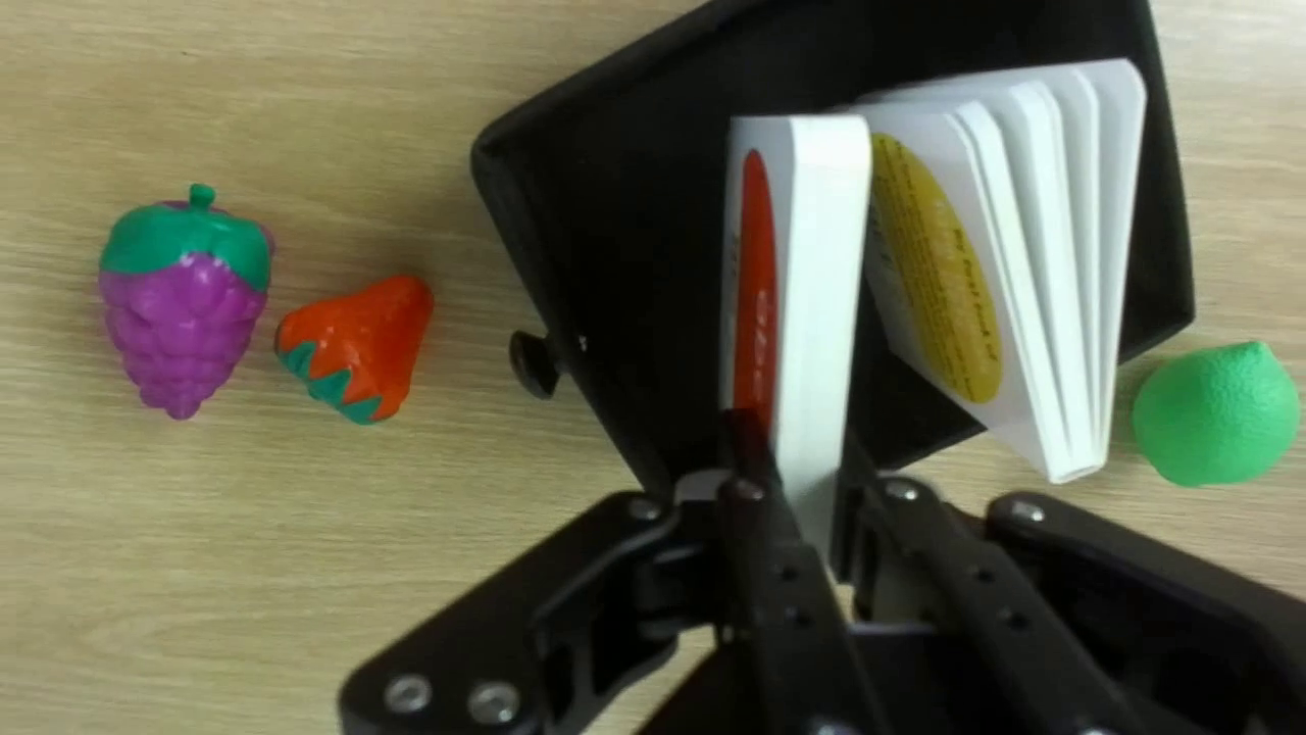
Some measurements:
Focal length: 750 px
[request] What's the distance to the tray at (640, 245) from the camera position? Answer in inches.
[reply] approx. 10.3 in
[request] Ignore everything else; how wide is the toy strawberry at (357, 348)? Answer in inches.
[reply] approx. 1.7 in
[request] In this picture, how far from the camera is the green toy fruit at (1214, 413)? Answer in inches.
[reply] approx. 10.5 in
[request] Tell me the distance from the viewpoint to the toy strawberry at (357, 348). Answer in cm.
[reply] approx. 23.1 cm
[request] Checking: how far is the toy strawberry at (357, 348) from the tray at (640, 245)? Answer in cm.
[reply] approx. 9.9 cm
